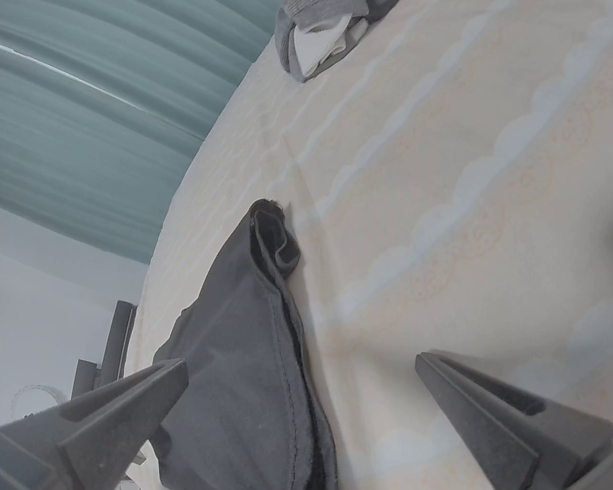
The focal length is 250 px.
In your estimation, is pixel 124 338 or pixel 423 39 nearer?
pixel 423 39

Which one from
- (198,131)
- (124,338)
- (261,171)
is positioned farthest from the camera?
(124,338)

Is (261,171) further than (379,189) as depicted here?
Yes

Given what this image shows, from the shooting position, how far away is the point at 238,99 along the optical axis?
79.8 centimetres

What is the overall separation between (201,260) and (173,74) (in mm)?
1436

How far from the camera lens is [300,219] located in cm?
19.2

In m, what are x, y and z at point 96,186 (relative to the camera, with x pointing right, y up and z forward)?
(-1.662, 0.459, 1.572)

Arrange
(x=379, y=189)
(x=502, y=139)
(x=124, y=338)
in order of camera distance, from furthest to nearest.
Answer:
1. (x=124, y=338)
2. (x=379, y=189)
3. (x=502, y=139)

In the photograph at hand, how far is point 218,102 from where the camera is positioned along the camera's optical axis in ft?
4.493

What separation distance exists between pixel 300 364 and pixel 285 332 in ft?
0.070

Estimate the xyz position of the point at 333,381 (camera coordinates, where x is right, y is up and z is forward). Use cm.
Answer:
(1.4, -7.0, 11.8)

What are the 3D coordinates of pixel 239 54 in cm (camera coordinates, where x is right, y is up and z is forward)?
(-37.0, 108.6, 117.4)

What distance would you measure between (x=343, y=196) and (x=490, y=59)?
4.90 inches

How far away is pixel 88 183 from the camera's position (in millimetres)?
1533

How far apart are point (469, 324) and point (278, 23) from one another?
1.472ft

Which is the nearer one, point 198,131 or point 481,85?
point 481,85

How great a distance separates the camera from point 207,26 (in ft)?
3.336

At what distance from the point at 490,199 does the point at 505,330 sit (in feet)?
0.170

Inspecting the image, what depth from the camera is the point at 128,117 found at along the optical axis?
127.9 centimetres

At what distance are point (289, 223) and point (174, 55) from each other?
5.126ft

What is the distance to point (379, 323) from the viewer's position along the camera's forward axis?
0.113 meters

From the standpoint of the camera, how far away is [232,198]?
359mm

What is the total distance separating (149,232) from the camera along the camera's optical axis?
6.787 ft
